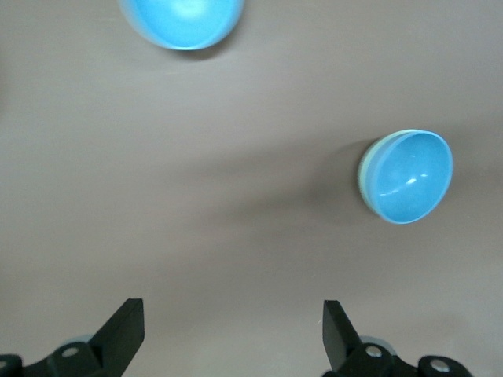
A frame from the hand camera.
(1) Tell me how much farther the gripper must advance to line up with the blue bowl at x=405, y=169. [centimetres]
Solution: 31 cm
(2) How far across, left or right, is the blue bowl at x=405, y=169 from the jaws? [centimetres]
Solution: 24 cm to the right
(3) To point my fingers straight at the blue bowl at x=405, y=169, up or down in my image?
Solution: up
